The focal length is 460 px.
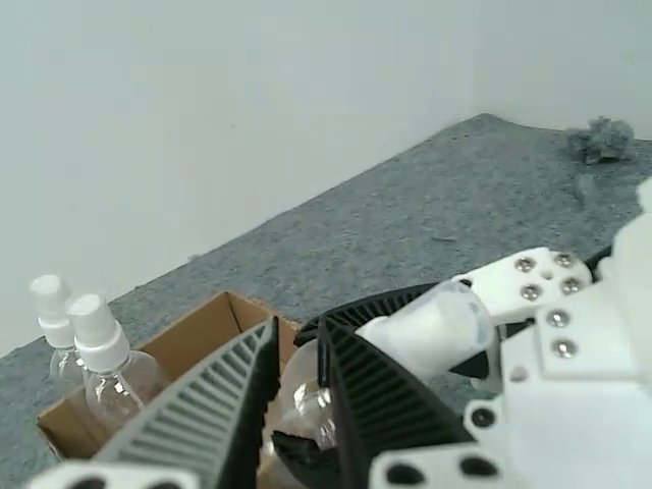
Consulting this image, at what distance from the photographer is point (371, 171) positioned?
2.265 feet

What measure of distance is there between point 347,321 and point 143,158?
1.286ft

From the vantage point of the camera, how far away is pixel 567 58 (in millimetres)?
652

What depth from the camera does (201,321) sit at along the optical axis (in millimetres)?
373

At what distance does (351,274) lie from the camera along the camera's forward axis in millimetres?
468

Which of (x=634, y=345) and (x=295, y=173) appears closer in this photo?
(x=634, y=345)

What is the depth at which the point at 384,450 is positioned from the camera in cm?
8.1

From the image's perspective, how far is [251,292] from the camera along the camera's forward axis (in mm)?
474

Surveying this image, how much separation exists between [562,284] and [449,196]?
0.457m

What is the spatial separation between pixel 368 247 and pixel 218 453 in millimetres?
435

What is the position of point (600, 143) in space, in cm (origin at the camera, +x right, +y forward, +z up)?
(33.2, 55.5, 12.5)

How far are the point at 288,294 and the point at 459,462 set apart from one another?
0.388 m

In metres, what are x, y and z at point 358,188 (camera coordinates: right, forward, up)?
(0.047, 0.646, 0.082)

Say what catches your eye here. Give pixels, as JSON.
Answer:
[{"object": "clear bottle", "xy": [305, 399]}]

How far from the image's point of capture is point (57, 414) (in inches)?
11.92

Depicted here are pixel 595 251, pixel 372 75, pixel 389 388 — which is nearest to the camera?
pixel 389 388

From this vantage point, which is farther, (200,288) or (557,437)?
(200,288)

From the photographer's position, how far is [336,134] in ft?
2.121
